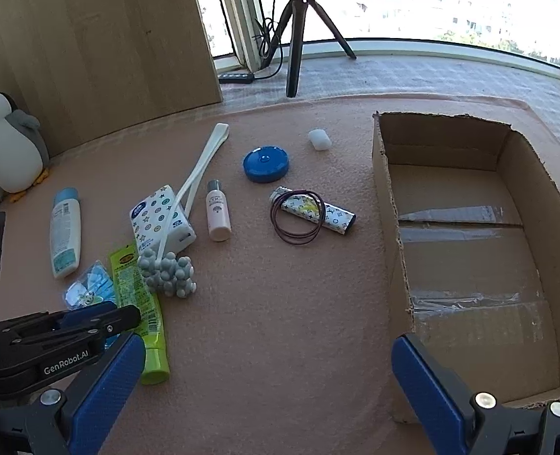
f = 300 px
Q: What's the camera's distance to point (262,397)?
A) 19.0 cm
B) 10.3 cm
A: A
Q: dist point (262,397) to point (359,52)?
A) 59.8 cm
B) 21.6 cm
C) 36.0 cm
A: A
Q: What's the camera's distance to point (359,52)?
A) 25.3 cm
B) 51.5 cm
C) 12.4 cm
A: B
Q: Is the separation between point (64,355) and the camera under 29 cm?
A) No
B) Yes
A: B
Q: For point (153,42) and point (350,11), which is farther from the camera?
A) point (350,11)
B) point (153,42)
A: A
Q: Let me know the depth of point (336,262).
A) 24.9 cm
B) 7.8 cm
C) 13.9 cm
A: A
